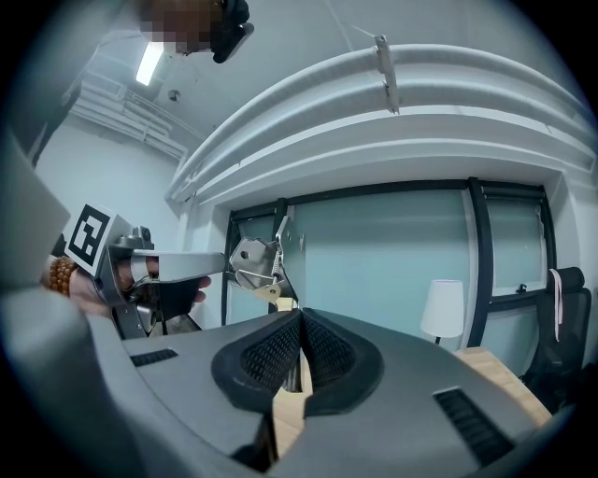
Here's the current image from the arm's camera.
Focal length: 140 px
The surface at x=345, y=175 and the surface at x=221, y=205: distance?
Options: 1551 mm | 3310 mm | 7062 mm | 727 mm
1551 mm
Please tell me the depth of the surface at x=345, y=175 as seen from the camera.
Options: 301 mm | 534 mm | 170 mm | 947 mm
947 mm
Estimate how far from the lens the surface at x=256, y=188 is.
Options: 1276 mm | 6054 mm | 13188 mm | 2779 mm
1276 mm
